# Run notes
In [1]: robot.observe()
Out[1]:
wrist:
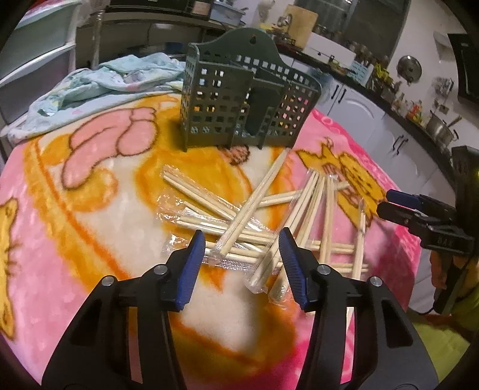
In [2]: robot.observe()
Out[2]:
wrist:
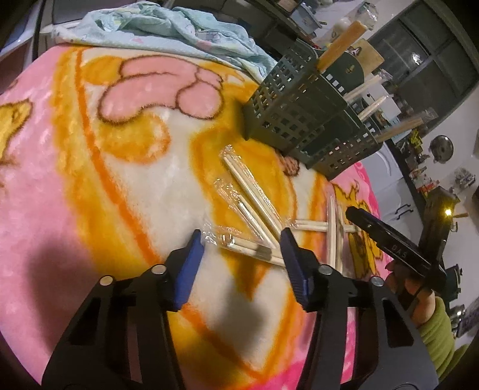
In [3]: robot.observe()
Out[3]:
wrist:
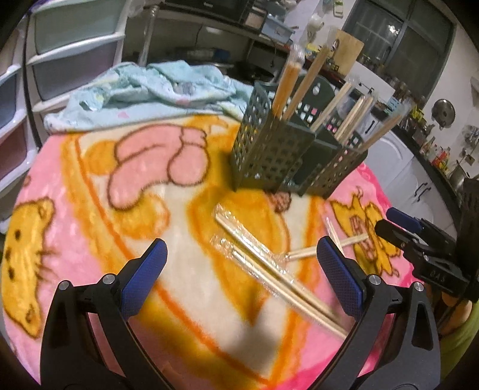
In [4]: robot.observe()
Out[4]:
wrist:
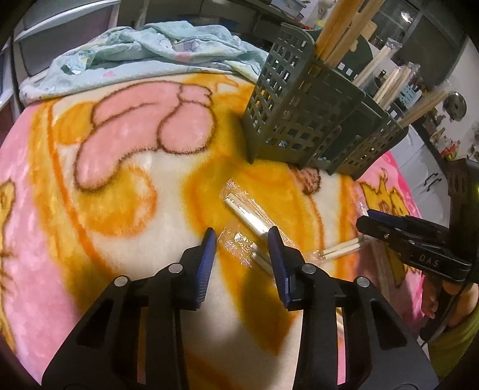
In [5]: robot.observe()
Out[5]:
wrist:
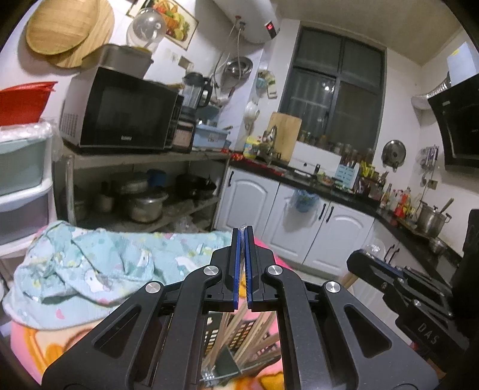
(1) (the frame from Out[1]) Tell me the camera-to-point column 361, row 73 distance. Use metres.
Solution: around 1.236 metres
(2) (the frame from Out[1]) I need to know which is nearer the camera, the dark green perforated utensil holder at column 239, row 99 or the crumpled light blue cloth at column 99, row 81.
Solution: the dark green perforated utensil holder
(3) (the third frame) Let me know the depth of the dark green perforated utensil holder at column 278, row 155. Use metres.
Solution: around 0.207 metres
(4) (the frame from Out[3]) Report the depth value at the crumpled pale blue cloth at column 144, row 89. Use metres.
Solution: around 0.275 metres
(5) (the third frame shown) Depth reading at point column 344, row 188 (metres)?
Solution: around 0.331 metres
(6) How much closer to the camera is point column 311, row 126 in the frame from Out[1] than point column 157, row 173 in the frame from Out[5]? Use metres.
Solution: 0.611 metres
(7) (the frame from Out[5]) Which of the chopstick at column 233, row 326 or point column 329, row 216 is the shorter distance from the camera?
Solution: the chopstick at column 233, row 326
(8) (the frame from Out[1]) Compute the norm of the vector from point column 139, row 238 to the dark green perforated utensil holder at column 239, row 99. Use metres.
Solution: around 0.171 metres
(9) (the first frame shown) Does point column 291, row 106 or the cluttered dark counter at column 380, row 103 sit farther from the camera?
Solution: the cluttered dark counter at column 380, row 103
